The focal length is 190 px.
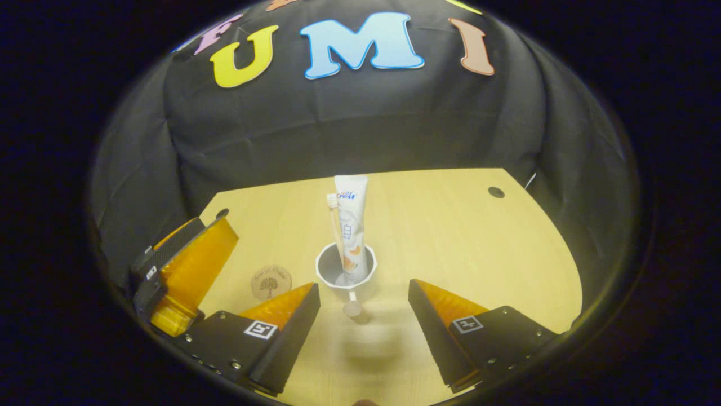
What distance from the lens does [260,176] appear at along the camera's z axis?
0.652 m

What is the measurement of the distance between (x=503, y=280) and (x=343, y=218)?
31.5cm

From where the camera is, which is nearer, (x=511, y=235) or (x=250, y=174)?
(x=511, y=235)

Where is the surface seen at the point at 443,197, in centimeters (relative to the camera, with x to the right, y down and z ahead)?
(20.9, -3.1, 43.1)

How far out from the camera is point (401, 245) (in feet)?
1.086

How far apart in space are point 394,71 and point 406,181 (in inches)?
15.58

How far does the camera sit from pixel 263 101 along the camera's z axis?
0.464 meters

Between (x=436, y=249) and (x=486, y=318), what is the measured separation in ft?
0.854

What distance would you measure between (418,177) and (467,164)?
0.248 meters

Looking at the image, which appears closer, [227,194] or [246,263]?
[246,263]

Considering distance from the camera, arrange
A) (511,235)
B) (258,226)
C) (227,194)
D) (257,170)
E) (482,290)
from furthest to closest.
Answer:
(257,170), (227,194), (258,226), (511,235), (482,290)

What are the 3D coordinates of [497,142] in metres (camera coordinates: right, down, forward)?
(0.507, -0.275, 0.491)

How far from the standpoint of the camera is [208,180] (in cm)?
65.2

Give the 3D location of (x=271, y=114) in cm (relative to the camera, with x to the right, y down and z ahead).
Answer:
(-31.5, -37.0, 49.6)

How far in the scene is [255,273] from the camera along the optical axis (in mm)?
291

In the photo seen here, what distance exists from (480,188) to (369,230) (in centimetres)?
36.0

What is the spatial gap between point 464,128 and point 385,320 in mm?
641

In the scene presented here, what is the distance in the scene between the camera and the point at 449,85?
38.9cm

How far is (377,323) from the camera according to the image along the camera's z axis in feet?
0.708

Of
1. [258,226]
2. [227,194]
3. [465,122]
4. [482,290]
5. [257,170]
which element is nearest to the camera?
[482,290]

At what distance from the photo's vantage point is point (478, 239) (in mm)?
313

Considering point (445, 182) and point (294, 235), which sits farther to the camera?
point (445, 182)

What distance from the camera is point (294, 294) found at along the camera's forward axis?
0.122 metres
